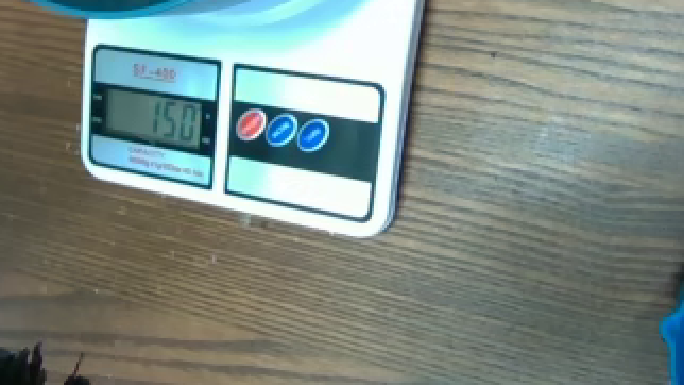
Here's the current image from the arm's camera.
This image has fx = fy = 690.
extra camera distance point 268,281 compared to point 621,286: 5.7cm
distance from camera to point 236,139: 29.5cm
estimated 3D distance, the display at 156,122 to point 266,252: 7.6cm
the display at 156,122 observed depth: 31.3cm
